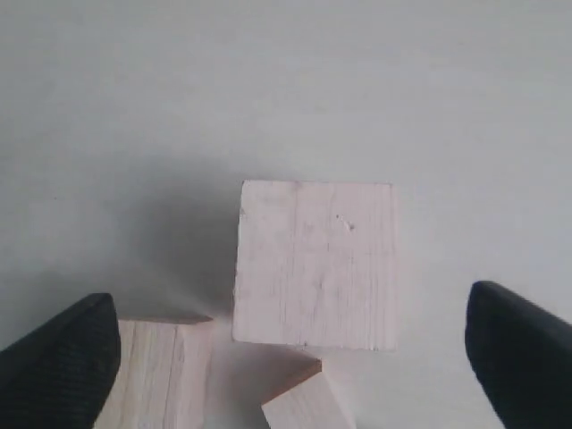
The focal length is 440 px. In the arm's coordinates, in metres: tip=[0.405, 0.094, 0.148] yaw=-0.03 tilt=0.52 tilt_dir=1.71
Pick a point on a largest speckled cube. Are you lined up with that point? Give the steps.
Largest speckled cube: at (315, 264)
Where the gripper would land: (301, 298)
Offset right in the picture ≈ 0.007 m
Offset up in the picture ≈ 0.015 m
Picture right, in the arm's axes = (cos(yaw), sin(yaw)) = (cos(-0.03), sin(-0.03)) = (1.000, -0.030)
Picture up, in the arm's axes = (-sin(yaw), cos(yaw)) = (0.030, 1.000)
Move = offset right * picture right + offset up * picture up = 0.007 * (1.000, -0.030) + 0.015 * (0.030, 1.000) = (0.007, 0.015) m
New position = tip + move = (0.405, 0.094) + (0.007, 0.015) = (0.412, 0.109) m
Length of the move = sqrt(0.007^2 + 0.015^2) = 0.017 m
Lined up (within 0.02 m)? 0.017 < 0.02, so yes
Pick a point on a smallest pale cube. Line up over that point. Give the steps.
Smallest pale cube: at (308, 407)
Where the gripper would land: (301, 298)
Offset right in the picture ≈ 0.003 m
Offset up in the picture ≈ -0.062 m
Picture right, in the arm's axes = (cos(yaw), sin(yaw)) = (cos(-0.03), sin(-0.03)) = (1.000, -0.030)
Picture up, in the arm's axes = (-sin(yaw), cos(yaw)) = (0.030, 1.000)
Move = offset right * picture right + offset up * picture up = 0.003 * (1.000, -0.030) + (-0.062) * (0.030, 1.000) = (0.001, -0.062) m
New position = tip + move = (0.405, 0.094) + (0.001, -0.062) = (0.406, 0.032) m
Length of the move = sqrt(0.001^2 + (-0.062)^2) = 0.062 m
Lined up before the move (within 0.02 m)? 0.062 >= 0.02, so no
